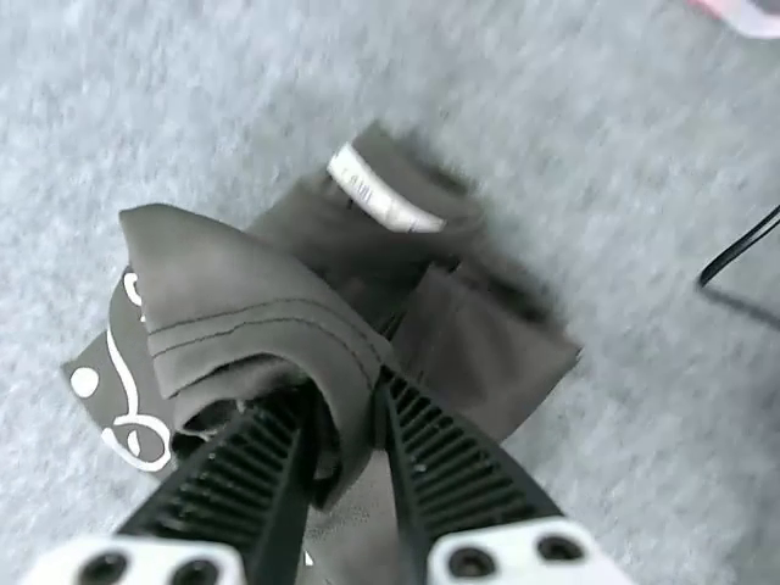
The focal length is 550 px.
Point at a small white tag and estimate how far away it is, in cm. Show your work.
Position in the image: (350, 171)
Edges: (332, 157), (424, 232)
Apparent size = sqrt((424 - 332)**2 + (232 - 157)**2) = 119 px
True size ~ 4.6 cm
Depth = focal length * true size / apparent size = 550 * 4.6 / 119 = 21.3 cm
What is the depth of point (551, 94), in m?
0.240
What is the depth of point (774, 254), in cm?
22.8
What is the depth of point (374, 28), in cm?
25.0
